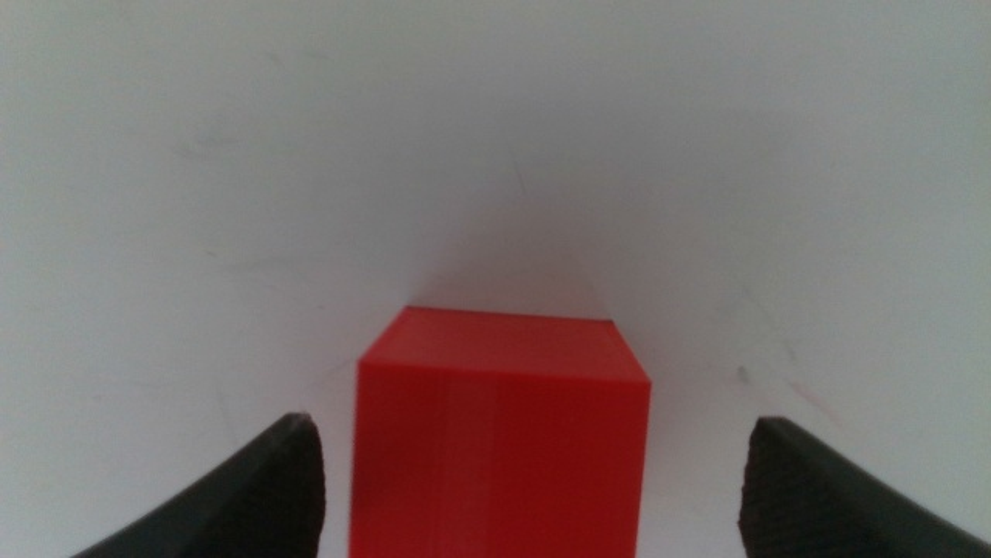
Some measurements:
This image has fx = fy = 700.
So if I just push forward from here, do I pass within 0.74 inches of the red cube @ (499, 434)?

Yes

